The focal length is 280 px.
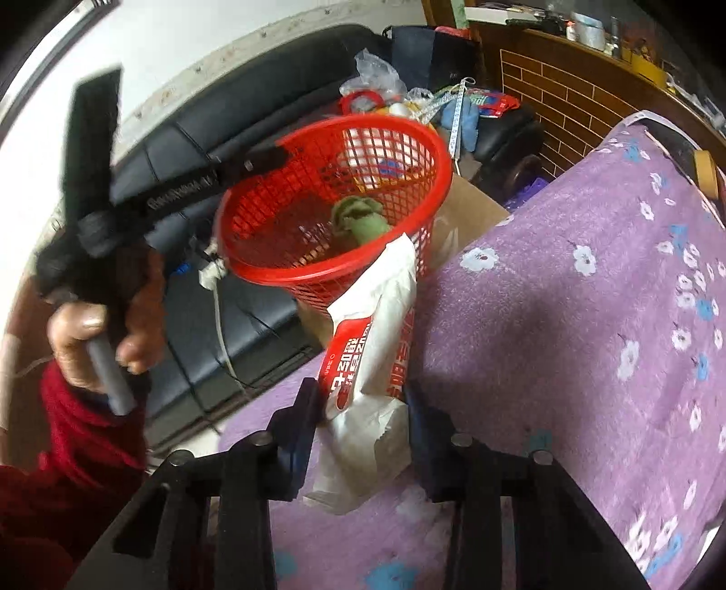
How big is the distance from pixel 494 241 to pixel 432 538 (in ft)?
0.612

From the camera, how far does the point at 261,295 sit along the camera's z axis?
685 mm

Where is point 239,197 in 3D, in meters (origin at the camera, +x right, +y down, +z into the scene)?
(-0.119, -0.117, 0.245)

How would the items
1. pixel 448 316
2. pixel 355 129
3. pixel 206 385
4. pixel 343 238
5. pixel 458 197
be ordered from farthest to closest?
pixel 206 385 > pixel 458 197 > pixel 343 238 > pixel 355 129 > pixel 448 316

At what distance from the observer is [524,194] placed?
2.525ft

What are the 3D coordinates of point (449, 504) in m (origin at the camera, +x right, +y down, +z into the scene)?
(0.047, 0.097, 0.111)

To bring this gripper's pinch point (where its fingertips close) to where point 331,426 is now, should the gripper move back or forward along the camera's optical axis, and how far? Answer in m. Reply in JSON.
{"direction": "back", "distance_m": 0.028}

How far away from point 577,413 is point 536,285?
0.270 ft

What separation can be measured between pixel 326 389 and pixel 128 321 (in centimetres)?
13.4

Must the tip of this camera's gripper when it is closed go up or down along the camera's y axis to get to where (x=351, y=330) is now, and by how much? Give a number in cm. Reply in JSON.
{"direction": "up", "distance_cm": 2.8}

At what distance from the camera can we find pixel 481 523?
1.75 inches

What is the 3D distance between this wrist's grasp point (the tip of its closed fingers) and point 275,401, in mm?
66

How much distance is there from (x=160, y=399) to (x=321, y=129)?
2.893ft

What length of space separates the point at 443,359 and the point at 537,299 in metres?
0.071

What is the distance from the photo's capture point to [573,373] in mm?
119

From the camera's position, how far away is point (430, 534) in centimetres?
10.6

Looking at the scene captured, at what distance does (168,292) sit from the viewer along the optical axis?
0.837 m

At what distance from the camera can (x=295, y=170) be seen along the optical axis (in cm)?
27.8

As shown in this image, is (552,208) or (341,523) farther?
(552,208)

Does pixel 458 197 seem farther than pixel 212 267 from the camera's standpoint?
No

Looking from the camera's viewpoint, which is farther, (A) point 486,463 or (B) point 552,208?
(B) point 552,208

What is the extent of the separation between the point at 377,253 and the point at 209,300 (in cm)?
73.9

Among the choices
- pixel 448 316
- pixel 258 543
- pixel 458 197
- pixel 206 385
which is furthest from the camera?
pixel 206 385

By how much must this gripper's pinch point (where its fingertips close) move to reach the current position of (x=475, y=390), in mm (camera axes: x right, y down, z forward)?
(61, 5, 5)

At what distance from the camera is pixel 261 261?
25.2 centimetres

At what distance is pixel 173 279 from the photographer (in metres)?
0.860

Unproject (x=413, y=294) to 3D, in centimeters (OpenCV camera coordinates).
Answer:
(2.8, -0.9, 13.7)
